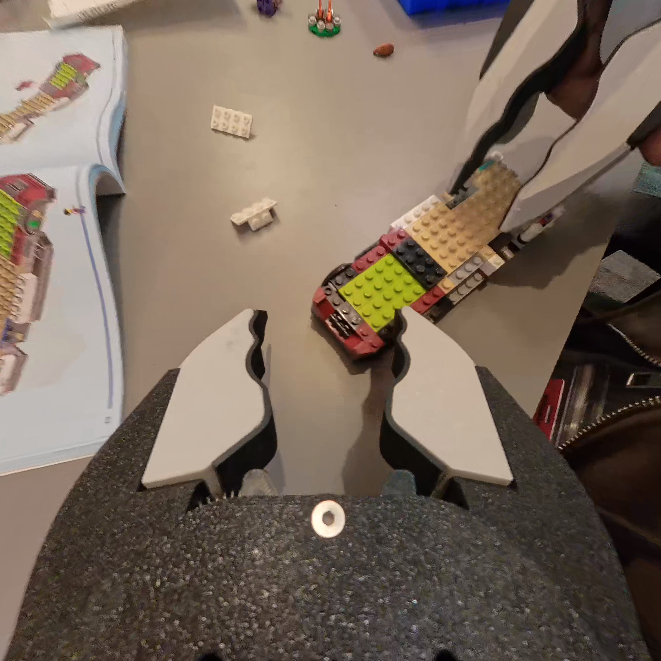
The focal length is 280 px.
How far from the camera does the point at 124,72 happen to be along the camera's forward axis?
23.4 cm

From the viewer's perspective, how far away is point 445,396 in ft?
0.260

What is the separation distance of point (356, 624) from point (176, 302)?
0.180 metres

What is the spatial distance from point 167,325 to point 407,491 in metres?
0.166

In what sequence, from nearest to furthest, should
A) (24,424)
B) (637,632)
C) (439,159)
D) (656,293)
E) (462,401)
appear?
(637,632) < (462,401) < (24,424) < (656,293) < (439,159)

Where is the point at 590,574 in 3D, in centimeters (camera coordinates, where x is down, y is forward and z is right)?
(4.1, 4.6, 4.3)

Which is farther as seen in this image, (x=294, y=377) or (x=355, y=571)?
(x=294, y=377)

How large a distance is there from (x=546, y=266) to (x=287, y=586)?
241 millimetres

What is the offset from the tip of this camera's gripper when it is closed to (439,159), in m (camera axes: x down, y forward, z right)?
(-0.130, 0.083, 0.090)

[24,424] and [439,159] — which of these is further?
[439,159]

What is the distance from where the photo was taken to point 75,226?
0.157 meters

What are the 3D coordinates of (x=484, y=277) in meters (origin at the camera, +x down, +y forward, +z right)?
(-0.034, 0.177, 0.098)

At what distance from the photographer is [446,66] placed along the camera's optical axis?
0.266 meters

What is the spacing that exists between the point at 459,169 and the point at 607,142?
64 millimetres

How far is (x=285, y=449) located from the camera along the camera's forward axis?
15.2cm

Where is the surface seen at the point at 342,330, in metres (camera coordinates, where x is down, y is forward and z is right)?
(0.000, 0.155, 0.006)

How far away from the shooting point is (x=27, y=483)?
0.457 feet

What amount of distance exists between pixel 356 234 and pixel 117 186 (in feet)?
0.556

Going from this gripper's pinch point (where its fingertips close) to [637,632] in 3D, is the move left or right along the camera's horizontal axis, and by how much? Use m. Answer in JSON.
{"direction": "right", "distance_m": 0.046}

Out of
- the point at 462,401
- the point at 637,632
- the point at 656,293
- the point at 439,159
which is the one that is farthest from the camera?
the point at 439,159

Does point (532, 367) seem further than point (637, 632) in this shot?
Yes

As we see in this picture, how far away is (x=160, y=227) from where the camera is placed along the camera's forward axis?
19.2 centimetres

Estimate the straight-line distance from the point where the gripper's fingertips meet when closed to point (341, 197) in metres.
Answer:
0.112

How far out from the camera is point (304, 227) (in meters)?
0.199

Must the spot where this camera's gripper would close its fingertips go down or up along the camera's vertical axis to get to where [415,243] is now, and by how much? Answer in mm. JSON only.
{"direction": "up", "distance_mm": 43}

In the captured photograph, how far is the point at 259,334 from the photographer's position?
4.83 inches

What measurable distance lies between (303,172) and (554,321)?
0.686 ft
